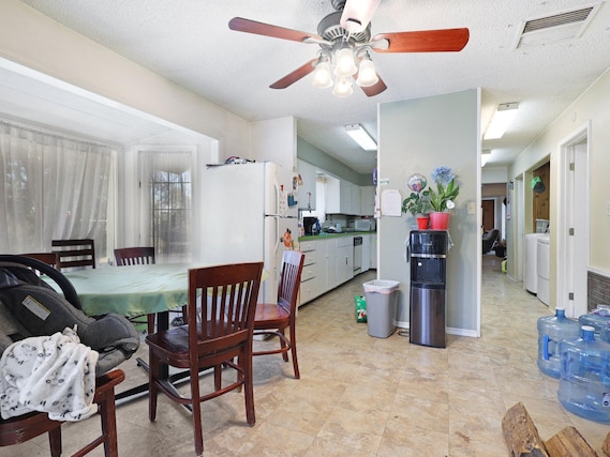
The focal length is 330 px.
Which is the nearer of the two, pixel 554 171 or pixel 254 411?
pixel 254 411

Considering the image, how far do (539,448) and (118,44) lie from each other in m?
3.39

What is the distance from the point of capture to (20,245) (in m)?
2.90

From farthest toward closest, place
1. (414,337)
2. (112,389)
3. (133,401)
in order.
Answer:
1. (414,337)
2. (133,401)
3. (112,389)

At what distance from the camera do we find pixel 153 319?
273 cm

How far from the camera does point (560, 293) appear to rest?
3.77 m

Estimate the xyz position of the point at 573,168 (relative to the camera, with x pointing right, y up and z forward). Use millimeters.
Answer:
(2929, 656, 3663)

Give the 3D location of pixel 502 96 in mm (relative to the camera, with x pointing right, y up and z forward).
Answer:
(1992, 1333, 3368)

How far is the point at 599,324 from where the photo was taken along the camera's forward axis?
7.71 feet

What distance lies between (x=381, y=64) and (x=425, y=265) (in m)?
1.75

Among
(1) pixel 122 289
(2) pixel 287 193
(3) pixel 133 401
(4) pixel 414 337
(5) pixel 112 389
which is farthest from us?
(2) pixel 287 193

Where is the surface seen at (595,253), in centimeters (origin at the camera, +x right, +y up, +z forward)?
(253, -22, 293)

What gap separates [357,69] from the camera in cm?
202

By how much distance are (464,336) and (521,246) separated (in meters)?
3.57

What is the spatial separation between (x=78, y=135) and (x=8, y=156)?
29.8 inches

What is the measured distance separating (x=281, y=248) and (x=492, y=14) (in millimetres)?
2464

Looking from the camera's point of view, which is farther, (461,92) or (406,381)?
(461,92)

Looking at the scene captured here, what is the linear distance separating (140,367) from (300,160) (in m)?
3.35

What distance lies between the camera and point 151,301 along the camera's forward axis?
159 cm

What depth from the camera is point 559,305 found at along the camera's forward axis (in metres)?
3.83

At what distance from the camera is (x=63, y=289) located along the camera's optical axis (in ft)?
4.67

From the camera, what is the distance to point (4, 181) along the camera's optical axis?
109 inches

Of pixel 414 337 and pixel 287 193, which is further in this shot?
pixel 287 193
